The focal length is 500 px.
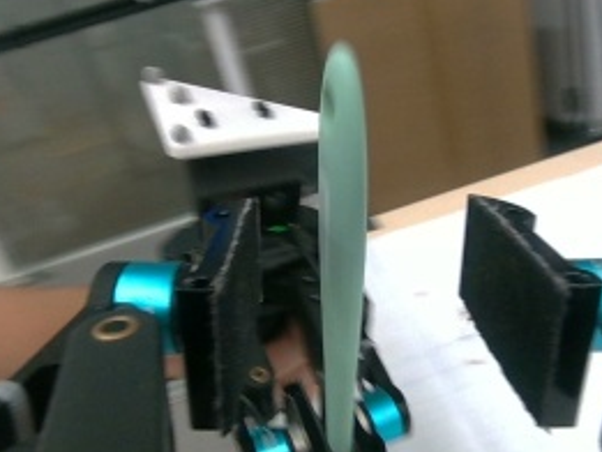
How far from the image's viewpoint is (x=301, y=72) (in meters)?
2.401

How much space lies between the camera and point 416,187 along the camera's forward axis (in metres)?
1.985

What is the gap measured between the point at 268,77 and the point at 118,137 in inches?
31.10

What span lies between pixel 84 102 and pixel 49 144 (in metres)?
0.269

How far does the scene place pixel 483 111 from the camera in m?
1.887

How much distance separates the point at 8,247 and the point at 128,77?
1091mm

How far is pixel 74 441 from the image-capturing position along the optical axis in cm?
5.0

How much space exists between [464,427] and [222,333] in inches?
10.73

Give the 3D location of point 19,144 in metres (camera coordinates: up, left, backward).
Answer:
(0.392, 1.342, -2.404)

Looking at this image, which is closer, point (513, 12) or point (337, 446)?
point (337, 446)

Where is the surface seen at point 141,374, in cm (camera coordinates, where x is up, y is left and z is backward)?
(-1.7, 1.8, -5.9)

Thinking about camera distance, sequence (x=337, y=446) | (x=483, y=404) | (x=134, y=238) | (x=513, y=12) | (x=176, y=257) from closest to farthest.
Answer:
(x=337, y=446) < (x=176, y=257) < (x=483, y=404) < (x=513, y=12) < (x=134, y=238)

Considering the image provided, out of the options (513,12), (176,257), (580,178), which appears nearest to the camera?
(176,257)

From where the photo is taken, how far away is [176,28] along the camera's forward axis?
232.4 centimetres

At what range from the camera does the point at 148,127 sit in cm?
246.6

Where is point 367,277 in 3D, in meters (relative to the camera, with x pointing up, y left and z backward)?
(-0.050, -0.066, -0.490)

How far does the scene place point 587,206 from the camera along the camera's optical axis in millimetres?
488

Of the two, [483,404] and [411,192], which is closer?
[483,404]

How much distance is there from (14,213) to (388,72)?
1.961 meters

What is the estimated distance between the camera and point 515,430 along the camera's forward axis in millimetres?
288

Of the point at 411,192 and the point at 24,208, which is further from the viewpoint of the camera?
the point at 24,208

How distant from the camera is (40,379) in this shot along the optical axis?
0.069 meters

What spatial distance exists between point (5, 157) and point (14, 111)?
234 millimetres
